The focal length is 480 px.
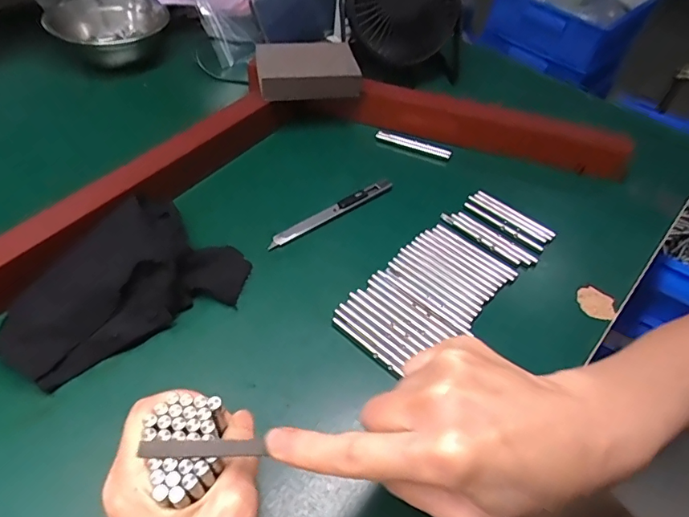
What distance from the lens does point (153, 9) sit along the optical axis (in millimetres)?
563

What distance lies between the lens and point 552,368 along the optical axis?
0.536 m

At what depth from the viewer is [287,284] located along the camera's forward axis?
0.367 metres

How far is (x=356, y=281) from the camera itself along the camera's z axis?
37.2cm

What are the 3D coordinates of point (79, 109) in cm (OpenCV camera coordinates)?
(-33.6, -18.9, 61.3)

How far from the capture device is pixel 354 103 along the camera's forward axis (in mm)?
503

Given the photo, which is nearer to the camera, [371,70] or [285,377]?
[285,377]

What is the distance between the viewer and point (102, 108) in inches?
24.45

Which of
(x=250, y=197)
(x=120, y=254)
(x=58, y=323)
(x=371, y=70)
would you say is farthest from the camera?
(x=371, y=70)

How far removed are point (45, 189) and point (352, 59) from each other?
448 millimetres

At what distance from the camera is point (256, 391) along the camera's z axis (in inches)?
12.31

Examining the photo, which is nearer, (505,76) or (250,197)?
(250,197)

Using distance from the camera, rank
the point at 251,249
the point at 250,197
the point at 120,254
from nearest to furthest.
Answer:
the point at 120,254 < the point at 251,249 < the point at 250,197

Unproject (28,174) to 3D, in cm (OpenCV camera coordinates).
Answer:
(-40.9, -10.9, 62.6)

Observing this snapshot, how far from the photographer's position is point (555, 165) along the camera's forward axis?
0.492 m

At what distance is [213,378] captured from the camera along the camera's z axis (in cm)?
31.8

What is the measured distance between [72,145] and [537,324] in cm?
62.0

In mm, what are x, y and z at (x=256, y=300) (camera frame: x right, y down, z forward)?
(-65, 31, 357)

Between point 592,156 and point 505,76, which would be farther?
point 505,76

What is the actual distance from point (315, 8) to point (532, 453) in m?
0.626

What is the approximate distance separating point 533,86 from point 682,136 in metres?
0.180

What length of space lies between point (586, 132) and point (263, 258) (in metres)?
0.331

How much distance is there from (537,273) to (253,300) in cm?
32.4
